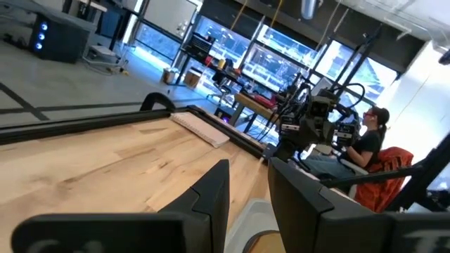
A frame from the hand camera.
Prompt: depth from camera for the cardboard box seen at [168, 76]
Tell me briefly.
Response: 198.2 inches from the camera.

